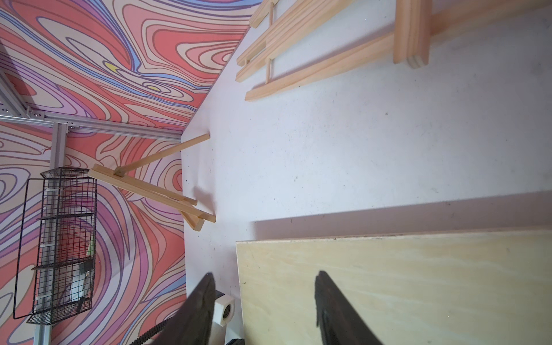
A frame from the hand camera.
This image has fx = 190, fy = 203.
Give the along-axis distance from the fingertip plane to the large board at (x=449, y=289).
24 millimetres in the pointing direction.
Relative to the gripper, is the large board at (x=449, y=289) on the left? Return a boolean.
False
